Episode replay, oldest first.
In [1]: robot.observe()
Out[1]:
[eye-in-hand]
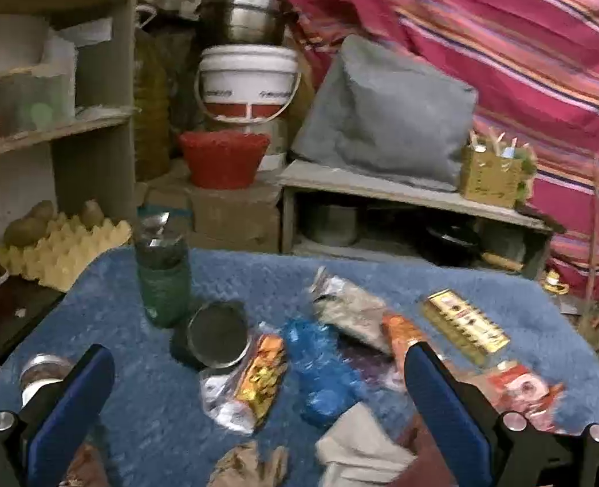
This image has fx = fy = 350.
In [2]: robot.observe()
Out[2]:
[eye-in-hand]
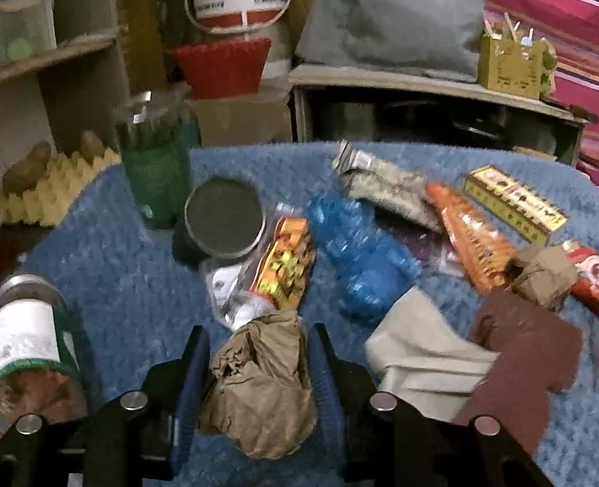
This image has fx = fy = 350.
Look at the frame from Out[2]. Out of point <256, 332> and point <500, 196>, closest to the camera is point <256, 332>.
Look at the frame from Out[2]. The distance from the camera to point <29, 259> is 28.7 centimetres.
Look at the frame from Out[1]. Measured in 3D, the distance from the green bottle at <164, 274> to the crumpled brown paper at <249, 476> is 19.8 centimetres.
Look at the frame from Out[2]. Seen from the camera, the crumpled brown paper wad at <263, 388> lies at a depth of 9.4 centimetres.
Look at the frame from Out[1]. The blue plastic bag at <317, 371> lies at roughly 29.2 centimetres from the camera.
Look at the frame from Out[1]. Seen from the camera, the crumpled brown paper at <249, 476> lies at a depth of 18.7 centimetres.
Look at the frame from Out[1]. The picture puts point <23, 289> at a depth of 52.3 centimetres.
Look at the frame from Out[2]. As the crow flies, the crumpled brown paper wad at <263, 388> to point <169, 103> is 22.7 centimetres.
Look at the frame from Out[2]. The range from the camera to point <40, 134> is 67.5 centimetres.
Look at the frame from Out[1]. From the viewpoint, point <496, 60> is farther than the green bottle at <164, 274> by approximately 65.7 centimetres.
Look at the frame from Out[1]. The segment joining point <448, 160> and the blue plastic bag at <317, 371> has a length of 74.1 centimetres.
